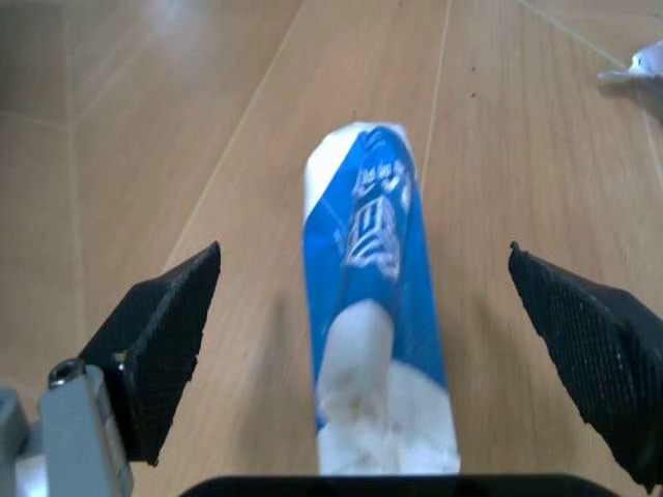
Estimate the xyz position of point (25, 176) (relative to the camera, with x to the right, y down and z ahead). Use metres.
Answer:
(-0.234, -0.043, 0.257)

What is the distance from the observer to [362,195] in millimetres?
146

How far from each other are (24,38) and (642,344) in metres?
0.525

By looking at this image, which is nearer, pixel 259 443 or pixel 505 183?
pixel 259 443

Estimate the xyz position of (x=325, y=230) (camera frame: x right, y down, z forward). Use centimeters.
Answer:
(-0.1, -0.7, 15.9)

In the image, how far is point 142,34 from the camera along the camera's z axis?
0.340 meters

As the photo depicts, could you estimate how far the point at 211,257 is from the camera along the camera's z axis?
11.2 centimetres

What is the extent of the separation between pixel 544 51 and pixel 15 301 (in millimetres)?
401

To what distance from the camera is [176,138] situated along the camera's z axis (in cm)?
26.1

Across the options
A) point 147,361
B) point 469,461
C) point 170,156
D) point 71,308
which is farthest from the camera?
point 170,156

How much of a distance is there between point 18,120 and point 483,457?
0.400 m

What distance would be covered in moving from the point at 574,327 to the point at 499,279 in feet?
0.324

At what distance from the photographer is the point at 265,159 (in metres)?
0.240

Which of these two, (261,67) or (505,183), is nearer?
(505,183)

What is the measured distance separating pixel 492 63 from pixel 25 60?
44.6 cm

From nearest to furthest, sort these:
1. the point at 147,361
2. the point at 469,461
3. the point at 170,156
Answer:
the point at 147,361, the point at 469,461, the point at 170,156

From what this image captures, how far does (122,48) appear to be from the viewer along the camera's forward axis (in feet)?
1.091

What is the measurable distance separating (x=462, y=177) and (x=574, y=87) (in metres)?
0.115

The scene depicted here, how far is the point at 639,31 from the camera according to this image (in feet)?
0.877

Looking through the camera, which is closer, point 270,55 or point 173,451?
point 173,451

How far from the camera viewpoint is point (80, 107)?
0.293 meters

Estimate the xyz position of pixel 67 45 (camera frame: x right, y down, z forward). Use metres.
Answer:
(-0.270, -0.160, 0.345)

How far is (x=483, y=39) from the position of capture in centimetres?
28.2
